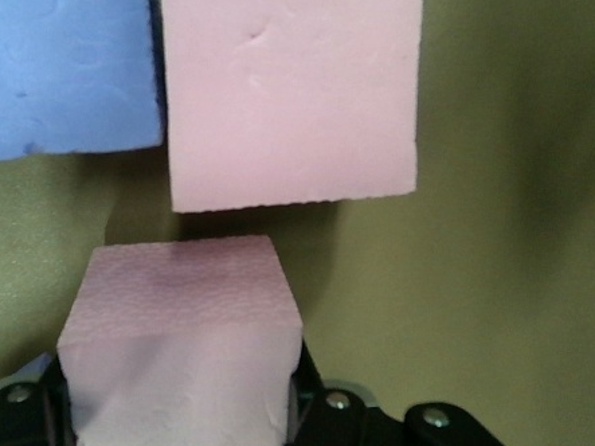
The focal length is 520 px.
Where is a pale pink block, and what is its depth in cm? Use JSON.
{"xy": [292, 19], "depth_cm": 11.5}
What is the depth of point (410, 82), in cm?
12.0
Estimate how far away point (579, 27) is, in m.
0.184
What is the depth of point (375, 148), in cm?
12.2
